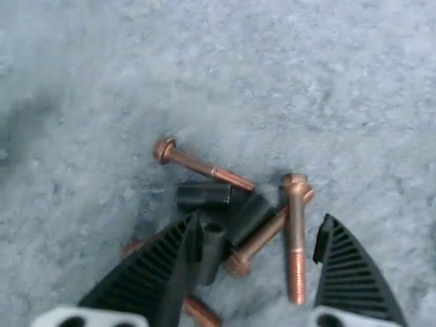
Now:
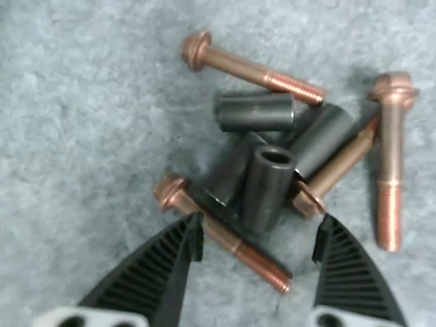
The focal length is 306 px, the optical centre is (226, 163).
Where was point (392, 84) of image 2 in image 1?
[293, 181]
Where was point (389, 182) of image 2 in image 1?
[296, 250]
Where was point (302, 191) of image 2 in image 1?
[232, 256]
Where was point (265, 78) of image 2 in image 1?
[213, 172]
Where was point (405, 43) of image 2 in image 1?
[309, 154]
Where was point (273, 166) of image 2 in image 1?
[210, 232]
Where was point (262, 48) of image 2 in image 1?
[212, 151]
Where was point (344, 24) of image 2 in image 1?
[268, 139]
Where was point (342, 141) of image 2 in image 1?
[262, 218]
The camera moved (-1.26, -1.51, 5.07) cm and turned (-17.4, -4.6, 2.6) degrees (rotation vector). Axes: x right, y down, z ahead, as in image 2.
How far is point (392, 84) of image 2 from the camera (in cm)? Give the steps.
Same point in image 1: (293, 181)
Lens distortion: small
Corrected for the turn = (293, 181) rotated by (17.4, 4.6, -2.6) degrees = (321, 82)
Shift in x = 321 - 392 = -71 px
Pixels from centre = 321 - 226 = 95 px
Depth = (focal length × move right - pixels from centre × move ahead) / shift = (306 × (-1.26) - 95 × 5.07) / (-71) = (-385.56 - 481.65) / (-71) = -867.21 / (-71) = 12.2 cm
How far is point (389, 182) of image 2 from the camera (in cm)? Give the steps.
Same point in image 1: (296, 250)
Lens distortion: small
Corrected for the turn = (296, 250) rotated by (17.4, 4.6, -2.6) degrees = (321, 152)
Shift in x = 321 - 389 = -68 px
Pixels from centre = 321 - 226 = 95 px
Depth = (focal length × move right - pixels from centre × move ahead) / shift = (306 × (-1.26) - 95 × 5.07) / (-68) = (-385.56 - 481.65) / (-68) = -867.21 / (-68) = 12.8 cm
